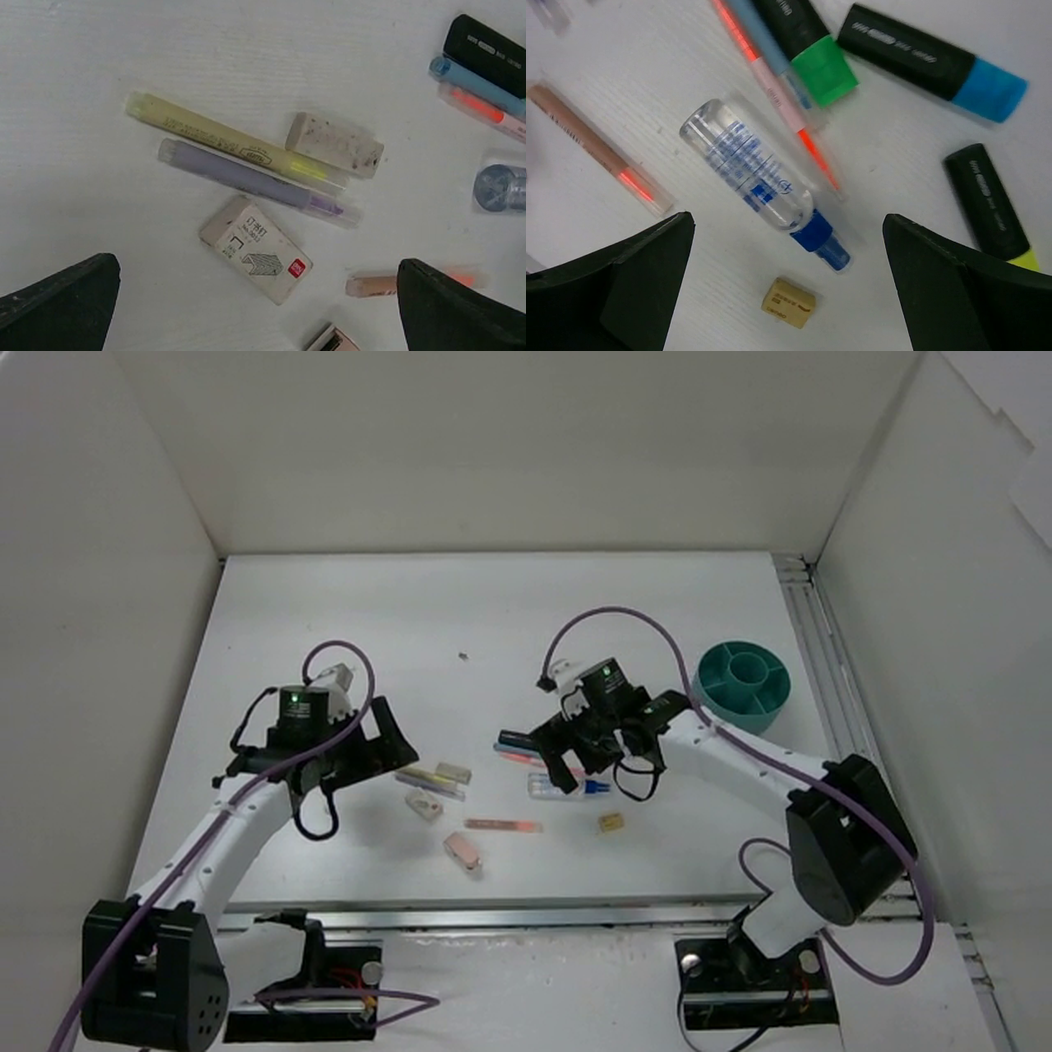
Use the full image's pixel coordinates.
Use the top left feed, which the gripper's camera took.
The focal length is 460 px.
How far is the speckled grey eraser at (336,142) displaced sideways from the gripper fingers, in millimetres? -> Right by 38 millimeters
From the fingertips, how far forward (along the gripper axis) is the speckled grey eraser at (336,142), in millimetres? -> Roughly 98 millimeters
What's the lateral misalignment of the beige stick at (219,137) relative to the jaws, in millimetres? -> Left by 19 millimeters
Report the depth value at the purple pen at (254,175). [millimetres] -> Roughly 225 millimeters
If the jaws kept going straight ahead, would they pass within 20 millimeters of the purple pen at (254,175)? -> No
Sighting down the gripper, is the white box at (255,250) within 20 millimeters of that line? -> No
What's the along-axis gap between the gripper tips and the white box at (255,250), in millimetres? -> Roughly 49 millimeters
